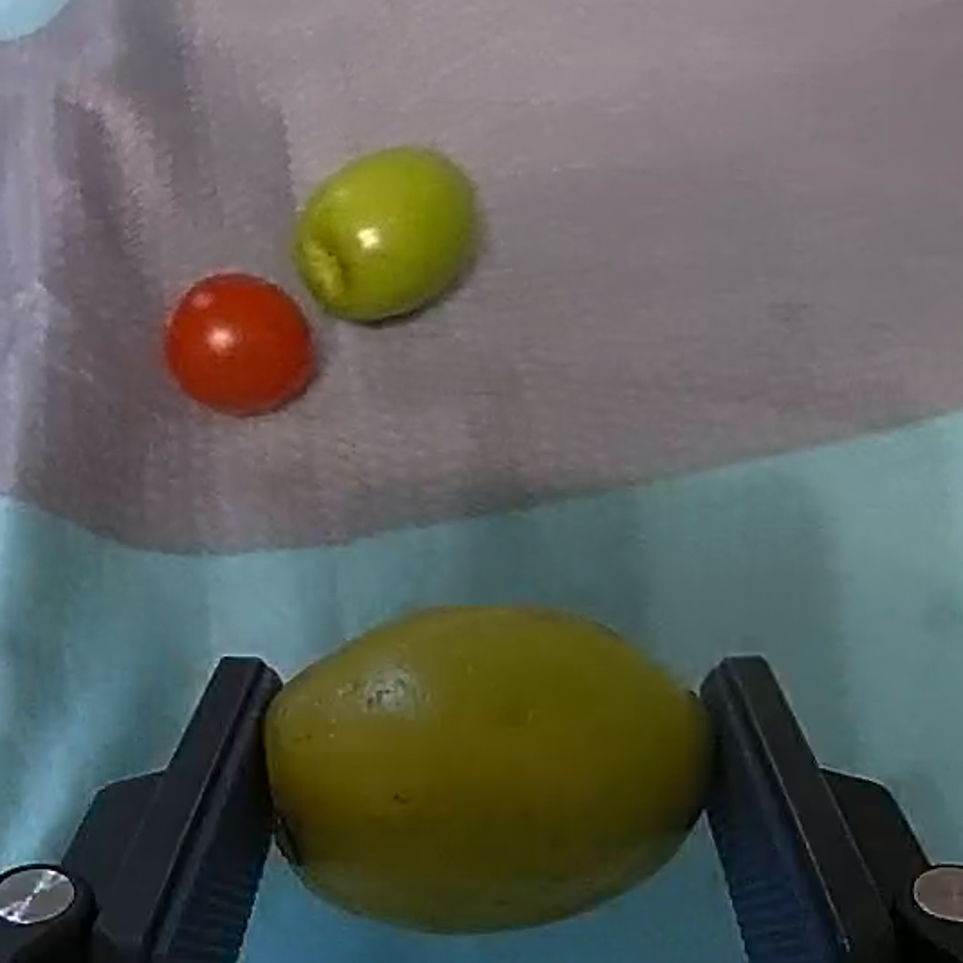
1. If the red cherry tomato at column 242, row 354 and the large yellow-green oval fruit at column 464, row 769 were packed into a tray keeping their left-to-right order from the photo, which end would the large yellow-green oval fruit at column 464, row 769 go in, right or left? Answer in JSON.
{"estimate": "right"}
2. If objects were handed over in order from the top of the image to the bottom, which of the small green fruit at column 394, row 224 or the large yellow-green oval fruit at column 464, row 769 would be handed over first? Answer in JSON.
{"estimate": "the small green fruit"}
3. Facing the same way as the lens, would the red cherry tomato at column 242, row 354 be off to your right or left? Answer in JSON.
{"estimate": "left"}
